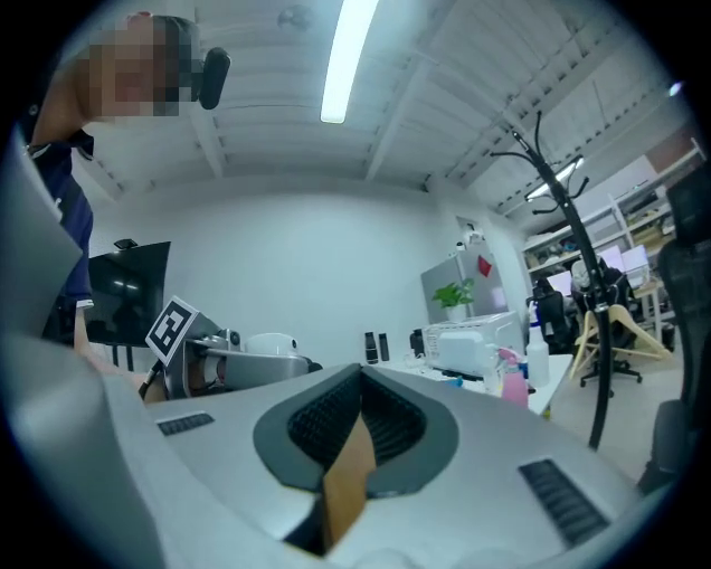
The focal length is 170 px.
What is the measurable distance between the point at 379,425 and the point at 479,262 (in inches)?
57.76

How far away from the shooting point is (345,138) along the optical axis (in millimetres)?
1380

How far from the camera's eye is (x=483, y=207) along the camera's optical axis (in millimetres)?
2004

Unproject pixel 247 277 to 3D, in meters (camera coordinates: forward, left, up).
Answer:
(1.207, 0.855, 0.052)

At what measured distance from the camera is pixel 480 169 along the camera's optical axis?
5.405 ft

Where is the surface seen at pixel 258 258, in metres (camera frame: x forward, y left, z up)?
(1.265, 0.792, 0.209)

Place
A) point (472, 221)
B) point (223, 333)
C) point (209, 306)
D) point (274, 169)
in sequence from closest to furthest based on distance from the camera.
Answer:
point (223, 333) < point (209, 306) < point (274, 169) < point (472, 221)

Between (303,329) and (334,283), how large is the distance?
0.44m

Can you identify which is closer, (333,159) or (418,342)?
(418,342)

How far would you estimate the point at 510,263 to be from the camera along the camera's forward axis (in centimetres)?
215.7

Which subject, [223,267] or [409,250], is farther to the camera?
[409,250]

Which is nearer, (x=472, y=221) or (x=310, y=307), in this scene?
(x=310, y=307)

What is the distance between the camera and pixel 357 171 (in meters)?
1.79

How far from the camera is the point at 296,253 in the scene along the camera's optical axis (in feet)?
4.45

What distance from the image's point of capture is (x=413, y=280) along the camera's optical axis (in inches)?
62.32

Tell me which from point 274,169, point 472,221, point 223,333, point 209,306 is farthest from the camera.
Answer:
point 472,221

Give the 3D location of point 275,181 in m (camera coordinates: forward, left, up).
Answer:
(1.483, 0.825, 1.057)

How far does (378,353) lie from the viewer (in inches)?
49.99

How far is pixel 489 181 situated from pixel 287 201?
2.90 m

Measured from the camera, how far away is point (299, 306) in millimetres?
1259

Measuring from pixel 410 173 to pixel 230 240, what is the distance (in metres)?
2.20

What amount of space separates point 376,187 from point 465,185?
1359 mm

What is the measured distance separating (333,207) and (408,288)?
1076 mm
